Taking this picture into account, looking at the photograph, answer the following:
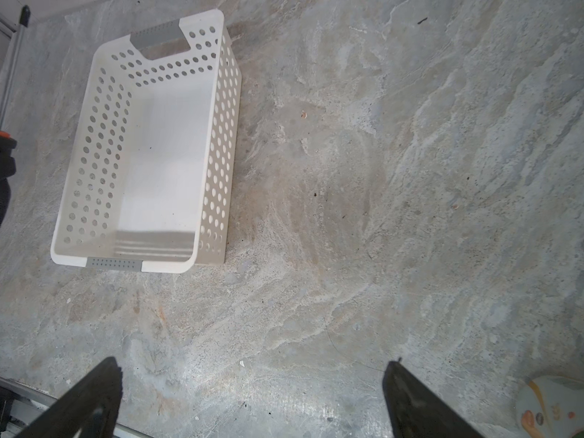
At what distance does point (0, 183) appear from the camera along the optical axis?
0.659 ft

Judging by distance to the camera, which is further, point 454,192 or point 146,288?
point 146,288

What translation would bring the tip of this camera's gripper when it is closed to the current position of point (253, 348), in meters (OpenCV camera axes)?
(-0.033, 0.087, 0.187)

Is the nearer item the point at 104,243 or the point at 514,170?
the point at 514,170

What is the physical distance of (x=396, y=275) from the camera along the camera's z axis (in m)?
0.27

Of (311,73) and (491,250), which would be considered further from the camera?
(311,73)

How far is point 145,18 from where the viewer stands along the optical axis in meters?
0.46

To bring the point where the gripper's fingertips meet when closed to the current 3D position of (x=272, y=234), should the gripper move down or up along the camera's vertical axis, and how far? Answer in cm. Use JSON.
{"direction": "up", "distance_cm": 3.5}

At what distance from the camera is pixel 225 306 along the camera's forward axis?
296 mm

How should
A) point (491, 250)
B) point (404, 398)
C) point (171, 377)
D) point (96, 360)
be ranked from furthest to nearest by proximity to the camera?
point (96, 360) → point (171, 377) → point (491, 250) → point (404, 398)

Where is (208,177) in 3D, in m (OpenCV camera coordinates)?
(-0.093, -0.042, 0.263)

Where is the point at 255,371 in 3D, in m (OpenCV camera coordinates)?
(-0.043, 0.165, 0.272)

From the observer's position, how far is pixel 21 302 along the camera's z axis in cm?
36.1

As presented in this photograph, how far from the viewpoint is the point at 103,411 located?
67 millimetres

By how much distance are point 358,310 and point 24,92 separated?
31.55 inches

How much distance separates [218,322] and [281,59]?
354mm

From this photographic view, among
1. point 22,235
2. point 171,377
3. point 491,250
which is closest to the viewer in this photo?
point 491,250

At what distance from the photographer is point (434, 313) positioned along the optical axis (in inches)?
10.12

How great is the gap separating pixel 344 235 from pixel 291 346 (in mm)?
131

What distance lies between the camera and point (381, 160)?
30.3cm

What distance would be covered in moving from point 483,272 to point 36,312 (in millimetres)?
620

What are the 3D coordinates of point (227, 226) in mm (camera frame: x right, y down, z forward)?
(-87, 10, 315)

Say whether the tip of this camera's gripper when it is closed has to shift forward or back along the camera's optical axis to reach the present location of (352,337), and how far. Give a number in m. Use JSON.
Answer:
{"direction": "forward", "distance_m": 0.173}

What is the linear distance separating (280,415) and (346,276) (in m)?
0.16

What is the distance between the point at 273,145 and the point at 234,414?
31.3 centimetres

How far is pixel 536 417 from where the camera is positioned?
0.20 meters

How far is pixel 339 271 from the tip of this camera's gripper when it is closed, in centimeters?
20.2
